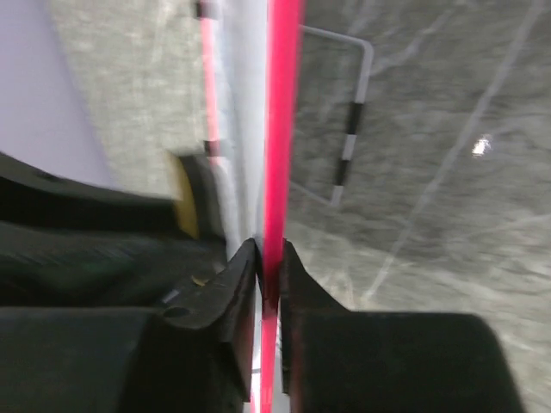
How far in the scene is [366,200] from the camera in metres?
0.31

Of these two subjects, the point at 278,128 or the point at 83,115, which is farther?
the point at 83,115

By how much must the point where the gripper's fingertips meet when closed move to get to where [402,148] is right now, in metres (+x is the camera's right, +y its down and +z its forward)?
(0.100, -0.063, 0.117)

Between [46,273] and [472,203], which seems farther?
[472,203]

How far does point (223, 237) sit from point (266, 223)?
0.07 meters

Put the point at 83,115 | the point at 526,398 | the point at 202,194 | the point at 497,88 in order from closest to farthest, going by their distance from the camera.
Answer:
the point at 202,194 → the point at 497,88 → the point at 526,398 → the point at 83,115

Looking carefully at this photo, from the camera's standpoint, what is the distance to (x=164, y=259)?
0.493 feet

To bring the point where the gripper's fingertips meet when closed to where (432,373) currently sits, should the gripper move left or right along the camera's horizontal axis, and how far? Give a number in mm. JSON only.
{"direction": "right", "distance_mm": 19}

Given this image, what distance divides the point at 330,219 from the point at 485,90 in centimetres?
18.4

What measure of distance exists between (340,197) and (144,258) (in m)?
0.22

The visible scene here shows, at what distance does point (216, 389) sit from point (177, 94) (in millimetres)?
426

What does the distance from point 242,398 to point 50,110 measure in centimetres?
73.9

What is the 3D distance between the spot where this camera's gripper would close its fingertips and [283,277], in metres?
0.05

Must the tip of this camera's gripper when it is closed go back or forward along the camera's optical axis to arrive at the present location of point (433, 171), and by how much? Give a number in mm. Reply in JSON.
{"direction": "forward", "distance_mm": 110}

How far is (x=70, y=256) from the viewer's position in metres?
0.12

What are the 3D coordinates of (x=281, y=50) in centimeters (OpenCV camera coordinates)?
(0.0, -3.5, 7.6)

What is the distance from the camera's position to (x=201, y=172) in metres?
0.15

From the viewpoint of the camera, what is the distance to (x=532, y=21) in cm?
18.5

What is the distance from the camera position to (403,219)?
29.5 cm

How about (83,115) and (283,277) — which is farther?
(83,115)

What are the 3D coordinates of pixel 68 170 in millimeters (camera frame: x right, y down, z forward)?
(-440, -70, 689)

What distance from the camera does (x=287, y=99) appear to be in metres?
0.08

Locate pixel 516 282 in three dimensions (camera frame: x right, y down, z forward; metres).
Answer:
(0.177, 0.059, 0.254)

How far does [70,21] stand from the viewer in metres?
0.54

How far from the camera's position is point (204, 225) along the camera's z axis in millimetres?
153

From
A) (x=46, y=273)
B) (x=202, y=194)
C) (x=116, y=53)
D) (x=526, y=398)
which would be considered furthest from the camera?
(x=116, y=53)

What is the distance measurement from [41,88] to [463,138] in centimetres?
71.4
